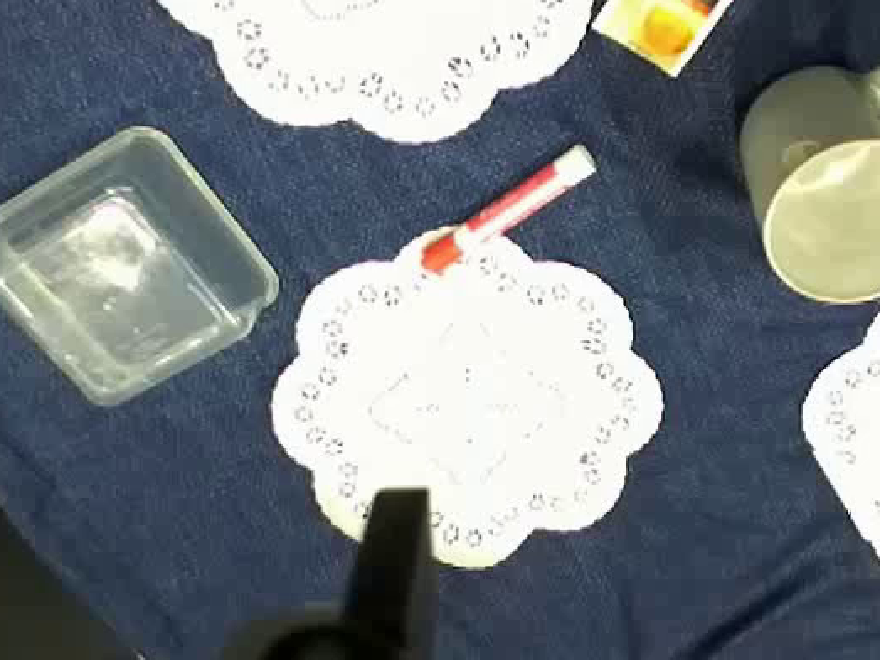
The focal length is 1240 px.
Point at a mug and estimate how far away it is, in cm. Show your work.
Location: (852, 207)
Opposite edges: (853, 73), (853, 302)
Size in pixels = 302 - 73 = 229 px
Real size: about 12.1 cm
Distance = focal length * real size / size in pixels = 1240 * 12.1 / 229 = 65.5 cm
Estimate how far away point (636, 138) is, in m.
0.707
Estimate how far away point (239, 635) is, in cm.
89.7
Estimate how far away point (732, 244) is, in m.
0.751
